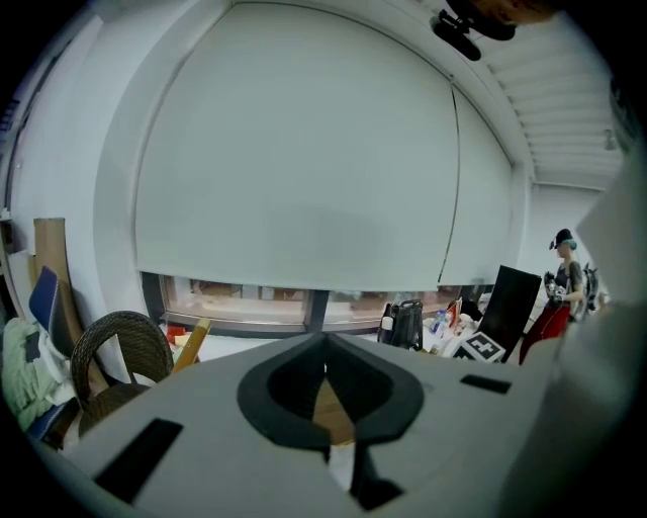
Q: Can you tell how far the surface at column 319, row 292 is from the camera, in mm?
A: around 739 millimeters
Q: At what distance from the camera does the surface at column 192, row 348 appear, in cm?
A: around 20.5 centimeters
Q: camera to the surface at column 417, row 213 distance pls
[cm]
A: around 74.7 centimeters
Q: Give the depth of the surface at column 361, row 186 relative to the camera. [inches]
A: around 24.9 inches
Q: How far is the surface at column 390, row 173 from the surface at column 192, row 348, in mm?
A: around 928 millimeters
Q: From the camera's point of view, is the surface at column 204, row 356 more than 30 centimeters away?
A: yes
